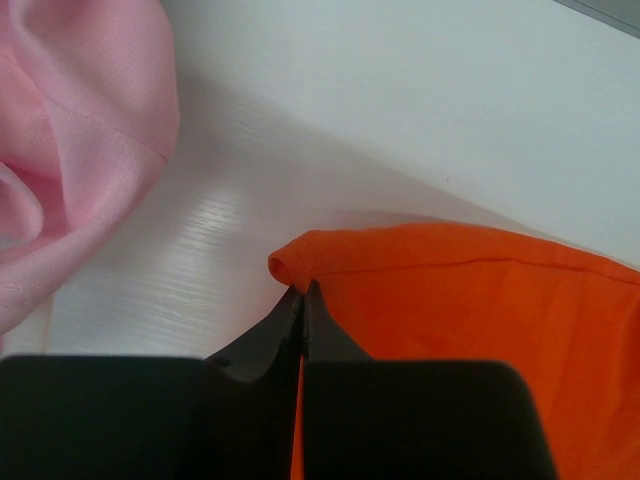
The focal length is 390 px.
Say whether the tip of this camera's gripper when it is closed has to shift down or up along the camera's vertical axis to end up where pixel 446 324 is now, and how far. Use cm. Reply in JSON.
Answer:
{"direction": "down", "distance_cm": 3.8}

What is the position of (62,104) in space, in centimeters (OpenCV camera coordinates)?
(-6.6, -3.5, 9.9)

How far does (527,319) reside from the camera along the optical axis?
10.99 inches

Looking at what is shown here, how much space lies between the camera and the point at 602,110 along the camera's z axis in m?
0.28

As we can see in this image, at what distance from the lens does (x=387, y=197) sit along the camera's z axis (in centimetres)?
25.9

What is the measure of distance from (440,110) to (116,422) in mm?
269

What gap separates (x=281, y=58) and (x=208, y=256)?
0.423ft

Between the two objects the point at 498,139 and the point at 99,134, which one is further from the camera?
the point at 498,139

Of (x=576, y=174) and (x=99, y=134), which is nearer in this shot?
(x=99, y=134)

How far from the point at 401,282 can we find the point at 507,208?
0.10 meters

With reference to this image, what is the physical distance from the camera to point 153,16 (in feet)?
0.38

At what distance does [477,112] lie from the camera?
265 millimetres

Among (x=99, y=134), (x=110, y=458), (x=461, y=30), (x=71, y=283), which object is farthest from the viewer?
(x=461, y=30)

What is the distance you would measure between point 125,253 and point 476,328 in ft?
0.77

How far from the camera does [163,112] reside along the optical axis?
0.387 feet

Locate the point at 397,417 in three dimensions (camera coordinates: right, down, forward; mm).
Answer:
(6, 14, 31)

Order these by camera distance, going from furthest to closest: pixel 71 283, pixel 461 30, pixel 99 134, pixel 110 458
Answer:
pixel 461 30, pixel 71 283, pixel 99 134, pixel 110 458

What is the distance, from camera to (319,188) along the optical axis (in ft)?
0.82

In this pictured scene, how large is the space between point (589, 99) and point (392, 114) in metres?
0.15

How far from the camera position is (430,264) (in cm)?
25.2

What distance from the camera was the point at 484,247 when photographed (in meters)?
0.26

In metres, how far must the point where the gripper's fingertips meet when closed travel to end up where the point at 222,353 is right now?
0.07

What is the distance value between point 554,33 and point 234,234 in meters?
0.26

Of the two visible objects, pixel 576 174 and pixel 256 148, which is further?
pixel 576 174

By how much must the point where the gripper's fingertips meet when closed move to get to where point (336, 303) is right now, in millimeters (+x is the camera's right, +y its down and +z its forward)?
(16, 20, 91)

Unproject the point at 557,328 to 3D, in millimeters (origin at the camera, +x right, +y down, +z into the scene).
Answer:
(174, 62, 285)

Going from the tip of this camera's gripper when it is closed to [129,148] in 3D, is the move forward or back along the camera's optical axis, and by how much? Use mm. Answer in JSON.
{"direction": "back", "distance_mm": 42}
